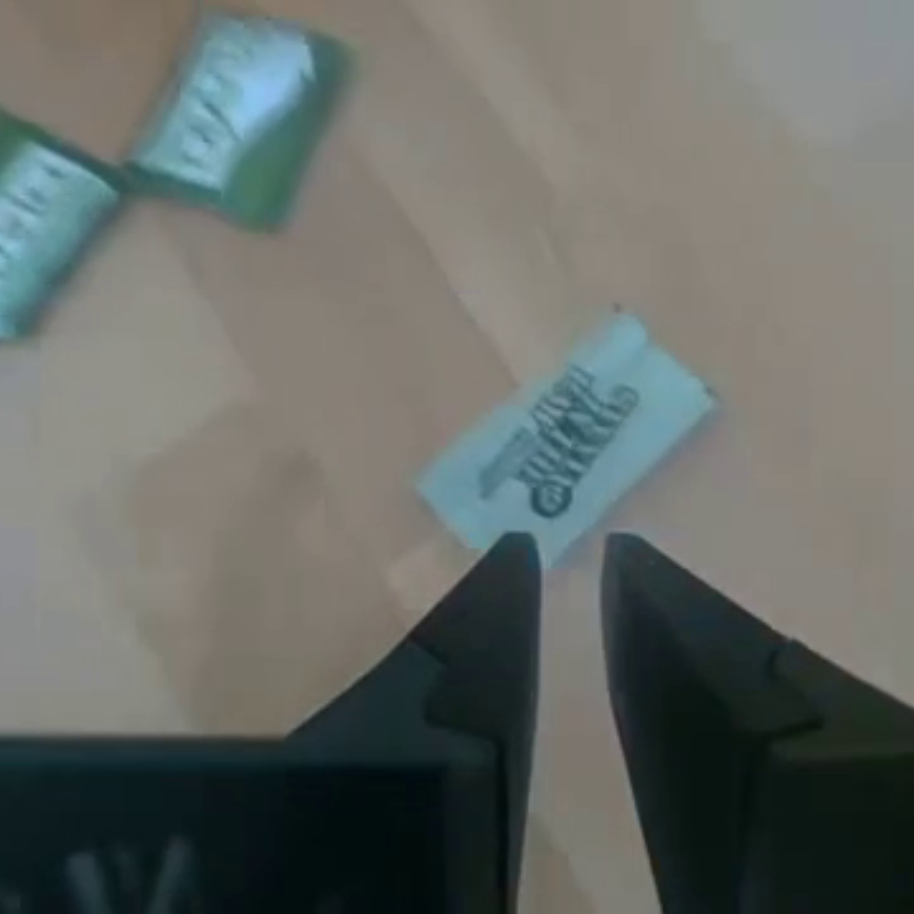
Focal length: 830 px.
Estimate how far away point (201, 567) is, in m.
0.170
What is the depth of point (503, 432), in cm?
17.8
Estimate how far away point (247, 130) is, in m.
0.192
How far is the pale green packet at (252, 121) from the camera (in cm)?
20.2
